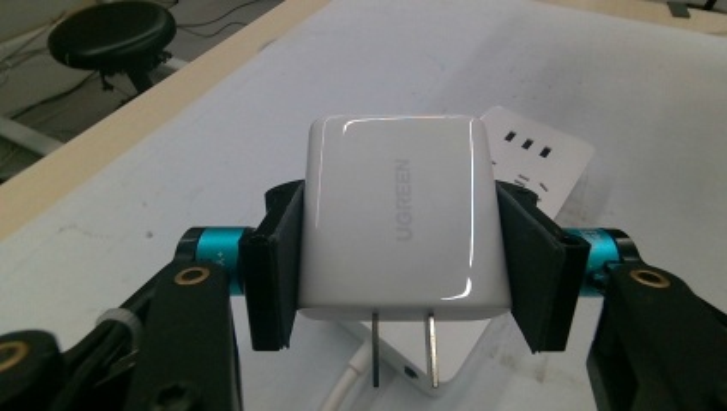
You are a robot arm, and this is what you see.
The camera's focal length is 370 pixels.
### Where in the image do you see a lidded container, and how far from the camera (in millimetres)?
Not in this picture.

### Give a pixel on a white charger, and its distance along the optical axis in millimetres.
[398, 216], 76mm

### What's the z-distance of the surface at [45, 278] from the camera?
252mm.

